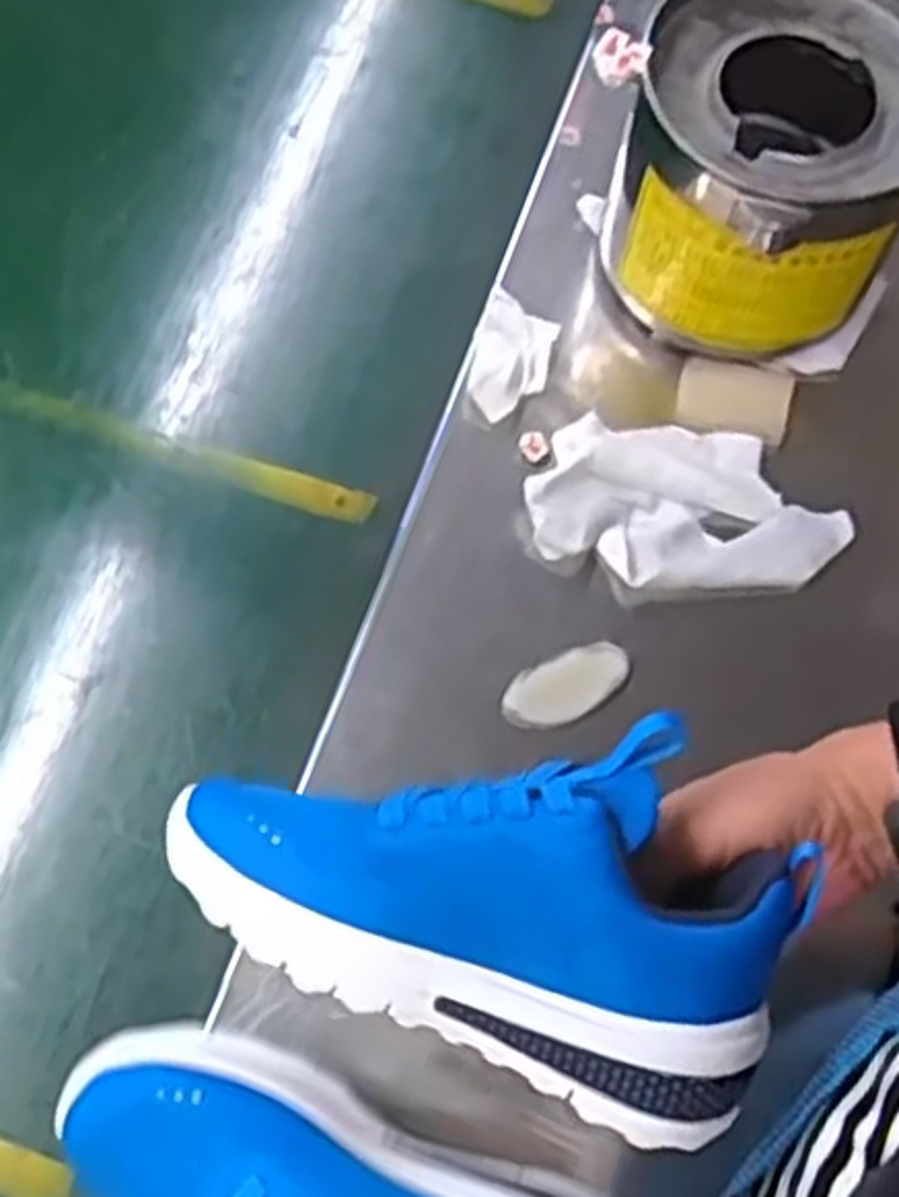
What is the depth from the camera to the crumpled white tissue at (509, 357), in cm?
63.2
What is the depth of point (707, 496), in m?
0.595
